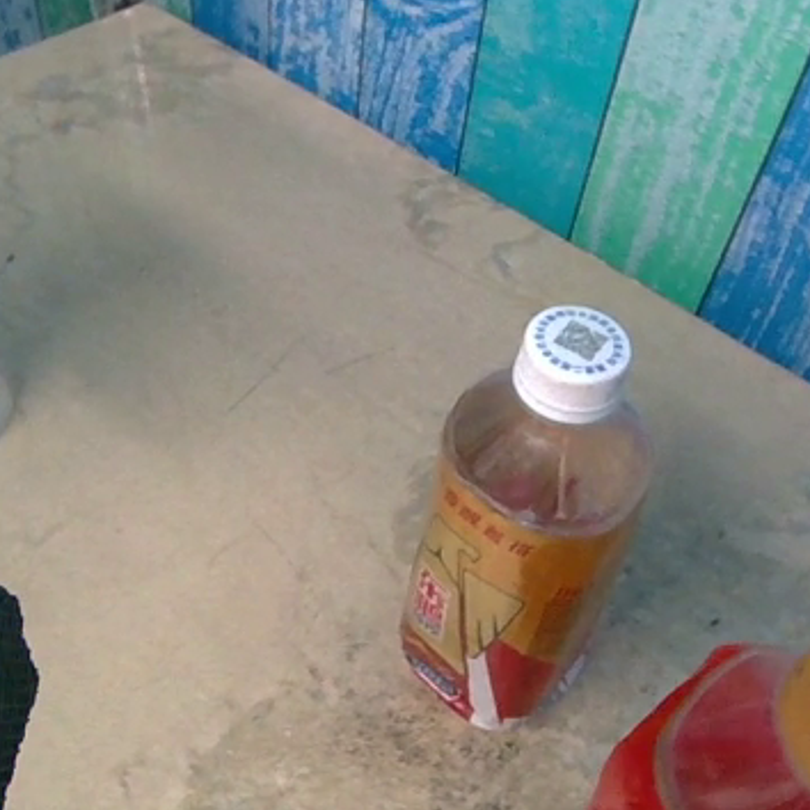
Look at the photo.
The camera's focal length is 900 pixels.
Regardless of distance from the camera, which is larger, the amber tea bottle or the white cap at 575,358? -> the amber tea bottle
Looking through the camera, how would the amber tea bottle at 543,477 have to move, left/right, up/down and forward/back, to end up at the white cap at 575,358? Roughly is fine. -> 1cm to the right, 3cm up, 2cm back
